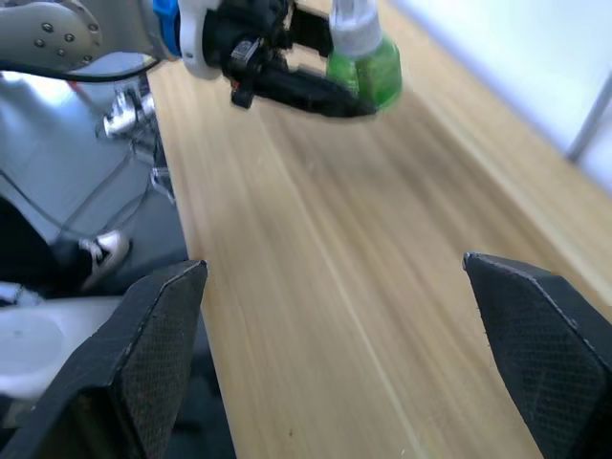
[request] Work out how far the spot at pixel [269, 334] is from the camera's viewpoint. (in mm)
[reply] 228 millimetres.
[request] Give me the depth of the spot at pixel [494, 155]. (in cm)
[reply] 26.6 centimetres.
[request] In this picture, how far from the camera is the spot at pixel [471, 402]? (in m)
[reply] 0.189 metres.
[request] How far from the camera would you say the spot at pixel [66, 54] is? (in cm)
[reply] 23.1 centimetres.
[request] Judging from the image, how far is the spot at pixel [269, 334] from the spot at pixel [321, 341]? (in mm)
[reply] 33 millimetres.
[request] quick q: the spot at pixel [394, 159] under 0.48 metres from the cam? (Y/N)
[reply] Y.
